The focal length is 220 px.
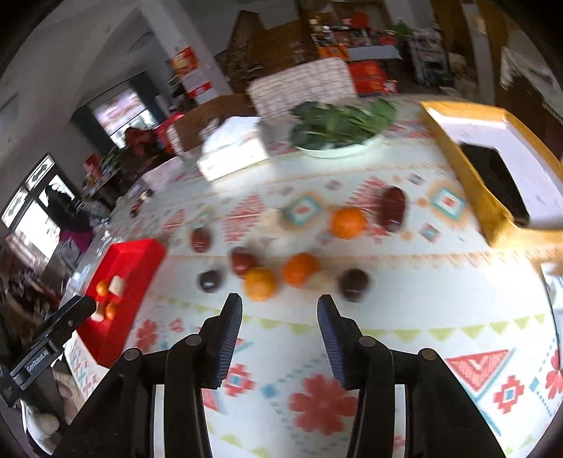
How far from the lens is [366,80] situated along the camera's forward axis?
4.894 ft

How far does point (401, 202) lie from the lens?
0.189m

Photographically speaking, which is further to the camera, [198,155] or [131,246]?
[198,155]

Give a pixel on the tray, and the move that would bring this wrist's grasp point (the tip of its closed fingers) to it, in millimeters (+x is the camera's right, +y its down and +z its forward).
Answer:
(130,260), offset (-326, 2, 263)

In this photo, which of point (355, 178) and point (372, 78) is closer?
point (355, 178)

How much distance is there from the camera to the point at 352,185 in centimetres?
26.9

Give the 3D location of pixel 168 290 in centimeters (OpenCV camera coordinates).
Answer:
(-16.1, 6.9, 28.4)

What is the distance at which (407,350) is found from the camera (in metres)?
0.131

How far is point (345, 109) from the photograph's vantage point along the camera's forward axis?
28.9cm

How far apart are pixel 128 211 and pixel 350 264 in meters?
0.781

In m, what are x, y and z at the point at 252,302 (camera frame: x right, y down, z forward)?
(-0.026, 0.062, 0.218)

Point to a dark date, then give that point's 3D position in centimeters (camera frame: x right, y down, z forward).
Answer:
[353, 283], at (6.1, 3.3, 16.5)

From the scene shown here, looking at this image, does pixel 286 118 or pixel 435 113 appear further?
pixel 286 118

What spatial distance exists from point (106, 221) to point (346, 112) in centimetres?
94.9

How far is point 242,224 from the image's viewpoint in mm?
306

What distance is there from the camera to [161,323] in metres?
0.248

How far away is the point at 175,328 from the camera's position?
23.5 cm

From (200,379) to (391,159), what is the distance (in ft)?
1.097

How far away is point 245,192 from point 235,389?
296 mm
